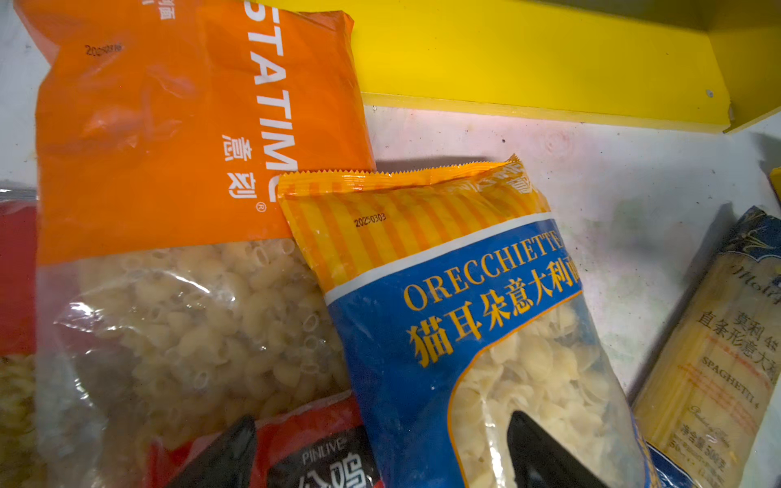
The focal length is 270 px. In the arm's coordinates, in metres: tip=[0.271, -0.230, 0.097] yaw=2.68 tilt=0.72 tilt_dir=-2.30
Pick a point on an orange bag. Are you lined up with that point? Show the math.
Orange bag: at (169, 126)
Going straight down, the gripper lands at: (368, 412)
Offset right in the image ~ -0.088 m
Offset up in the image ~ 0.112 m
Image right, in the arm's axes = (cos(yaw), sin(yaw)) = (cos(2.68), sin(2.68)) = (-0.895, 0.445)
Image up, in the arm's axes = (-sin(yaw), cos(yaw)) = (-0.445, -0.895)
Move = offset right * image right + offset up * image up = -0.088 * (-0.895, 0.445) + 0.112 * (-0.445, -0.895) = (0.029, -0.139) m
New position = tip + move = (0.271, -0.230) + (0.029, -0.139) = (0.300, -0.369) m
Length of the move = sqrt(0.029**2 + (-0.139)**2) = 0.142 m
Lined up (within 0.02 m)? 0.142 >= 0.02, so no
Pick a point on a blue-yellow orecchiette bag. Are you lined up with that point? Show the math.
Blue-yellow orecchiette bag: at (465, 321)
Going straight down, the gripper lands at: (368, 412)
Offset right in the image ~ 0.044 m
Offset up in the image ~ 0.033 m
Image right, in the arm's axes = (cos(yaw), sin(yaw)) = (cos(2.68), sin(2.68)) = (-0.895, 0.445)
Image up, in the arm's axes = (-sin(yaw), cos(yaw)) = (-0.445, -0.895)
Move = offset right * image right + offset up * image up = 0.044 * (-0.895, 0.445) + 0.033 * (-0.445, -0.895) = (-0.054, -0.010) m
New position = tip + move = (0.271, -0.230) + (-0.054, -0.010) = (0.217, -0.240) m
Length of the move = sqrt((-0.054)**2 + (-0.010)**2) = 0.055 m
Lined up (within 0.02 m)? 0.055 >= 0.02, so no
